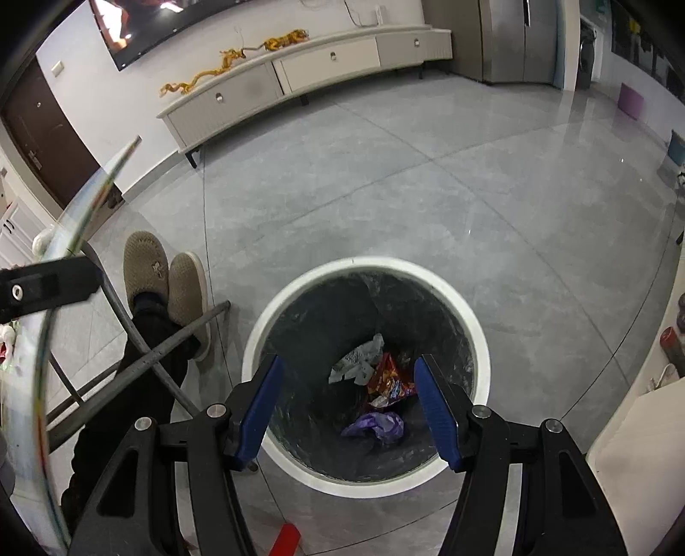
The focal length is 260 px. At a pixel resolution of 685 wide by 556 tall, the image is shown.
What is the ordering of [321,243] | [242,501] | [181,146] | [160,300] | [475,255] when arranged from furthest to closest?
[181,146] → [321,243] → [475,255] → [160,300] → [242,501]

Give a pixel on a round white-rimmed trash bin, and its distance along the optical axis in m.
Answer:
(480, 342), 0.218 m

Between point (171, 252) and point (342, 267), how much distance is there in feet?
2.758

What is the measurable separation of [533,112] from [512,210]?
957mm

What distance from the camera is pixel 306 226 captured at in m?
0.709

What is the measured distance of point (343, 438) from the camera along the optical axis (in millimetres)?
343

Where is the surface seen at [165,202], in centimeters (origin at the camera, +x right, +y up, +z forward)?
(-93.6, 45.4, 105.5)

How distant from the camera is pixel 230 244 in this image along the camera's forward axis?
747 millimetres

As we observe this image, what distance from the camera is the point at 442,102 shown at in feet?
3.300

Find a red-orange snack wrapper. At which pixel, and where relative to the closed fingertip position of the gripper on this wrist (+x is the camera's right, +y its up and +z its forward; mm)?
[390, 381], offset (60, -95, 238)

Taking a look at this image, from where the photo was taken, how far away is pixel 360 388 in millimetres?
392

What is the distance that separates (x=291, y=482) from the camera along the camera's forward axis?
0.398 meters

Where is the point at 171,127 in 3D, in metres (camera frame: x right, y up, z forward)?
(-0.887, 0.823, 0.912)

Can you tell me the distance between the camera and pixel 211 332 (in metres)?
0.600

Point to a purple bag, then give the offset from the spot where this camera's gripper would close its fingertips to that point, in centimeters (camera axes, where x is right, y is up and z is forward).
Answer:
[377, 426], offset (4.0, -15.7, 21.4)

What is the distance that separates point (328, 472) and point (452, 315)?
7.67 inches

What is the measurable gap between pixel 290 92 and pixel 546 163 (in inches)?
49.20

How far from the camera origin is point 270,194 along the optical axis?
2.721 feet

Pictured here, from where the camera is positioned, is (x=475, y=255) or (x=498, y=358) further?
(x=475, y=255)

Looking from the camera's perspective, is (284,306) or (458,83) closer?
(284,306)

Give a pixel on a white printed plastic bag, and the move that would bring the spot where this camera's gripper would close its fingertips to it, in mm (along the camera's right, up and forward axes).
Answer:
(358, 357), offset (13, -62, 255)

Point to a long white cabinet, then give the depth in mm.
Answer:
(300,73), 1008 mm
